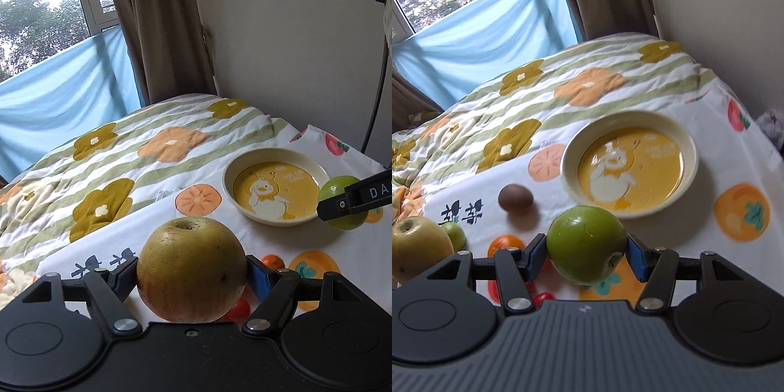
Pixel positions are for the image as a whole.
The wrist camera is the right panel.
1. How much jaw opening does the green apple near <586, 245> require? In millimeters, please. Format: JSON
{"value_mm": 45}
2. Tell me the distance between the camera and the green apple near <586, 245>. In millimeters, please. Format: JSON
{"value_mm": 115}
